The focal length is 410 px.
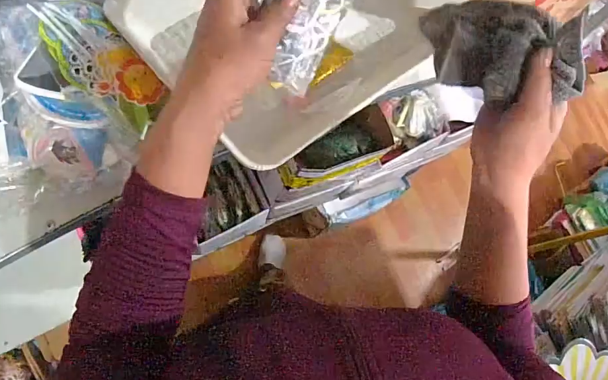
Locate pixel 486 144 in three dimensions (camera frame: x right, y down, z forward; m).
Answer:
(0.143, -0.040, 0.298)

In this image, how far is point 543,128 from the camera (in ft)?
0.85

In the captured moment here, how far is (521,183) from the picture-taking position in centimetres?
28.6

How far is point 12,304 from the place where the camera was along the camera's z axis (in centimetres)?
67.9

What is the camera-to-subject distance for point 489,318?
0.33 m

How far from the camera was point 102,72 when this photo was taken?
30.8 cm

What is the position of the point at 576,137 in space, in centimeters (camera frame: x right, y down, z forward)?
(161.5, -37.2, 201.3)

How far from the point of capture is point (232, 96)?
0.845 feet

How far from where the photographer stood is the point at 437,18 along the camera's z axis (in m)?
0.31

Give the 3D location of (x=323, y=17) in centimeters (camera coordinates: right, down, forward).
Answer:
(1.6, -13.0, 28.6)

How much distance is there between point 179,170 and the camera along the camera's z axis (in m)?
0.26

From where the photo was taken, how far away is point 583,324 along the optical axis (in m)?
0.58
